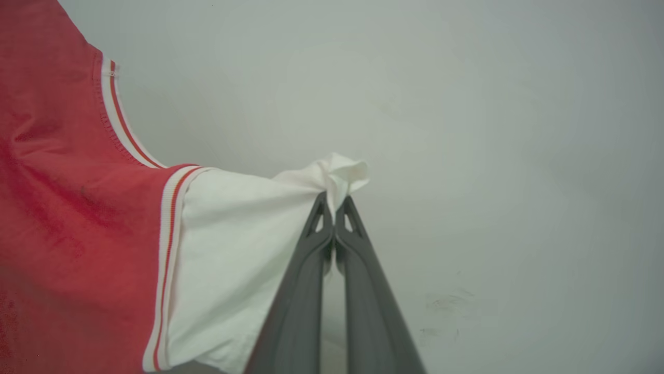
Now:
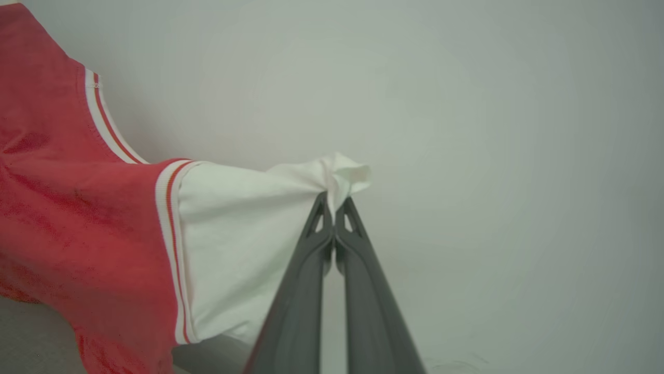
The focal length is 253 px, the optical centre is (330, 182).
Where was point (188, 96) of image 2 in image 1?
[267, 121]
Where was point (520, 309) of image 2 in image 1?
[496, 250]
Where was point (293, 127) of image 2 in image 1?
[331, 135]
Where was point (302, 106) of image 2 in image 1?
[336, 122]
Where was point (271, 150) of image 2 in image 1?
[318, 150]
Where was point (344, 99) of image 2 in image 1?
[361, 115]
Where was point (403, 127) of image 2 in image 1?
[399, 129]
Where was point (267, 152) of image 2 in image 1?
[316, 151]
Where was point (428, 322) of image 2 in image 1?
[431, 264]
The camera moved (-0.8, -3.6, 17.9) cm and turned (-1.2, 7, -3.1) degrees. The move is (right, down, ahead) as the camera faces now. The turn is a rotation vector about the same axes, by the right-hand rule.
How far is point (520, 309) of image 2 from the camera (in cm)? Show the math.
Same point in image 1: (496, 250)
Lens distortion: too large to triangulate
Depth by eye ~ 32.7 cm
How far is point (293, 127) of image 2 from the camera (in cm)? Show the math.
Same point in image 1: (331, 135)
Lens distortion: small
Without the rotation = (331, 135) rotated by (1.2, -7, 3.1) degrees = (303, 128)
Shift in x = 303 - 293 = 10 px
Pixels from centre = 303 - 330 = -27 px
Depth = (focal length * move right - pixels from centre * move ahead) / shift = (253 * (-0.8) - (-27) * 17.9) / 10 = (-202.4 - (-483.3)) / 10 = 280.9 / 10 = 28.1 cm
